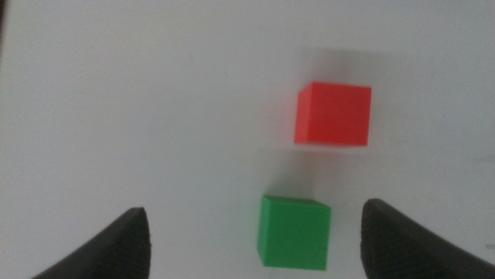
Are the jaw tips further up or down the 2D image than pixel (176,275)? In the 2D image, the jaw tips appear further up.
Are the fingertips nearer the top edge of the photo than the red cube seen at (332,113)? No.
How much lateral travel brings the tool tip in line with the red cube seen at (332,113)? Best guess: 65 millimeters to the right.
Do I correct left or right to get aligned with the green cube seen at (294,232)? For the green cube seen at (294,232), it's right.
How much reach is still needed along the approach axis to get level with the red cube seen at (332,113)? Roughly 170 millimeters.
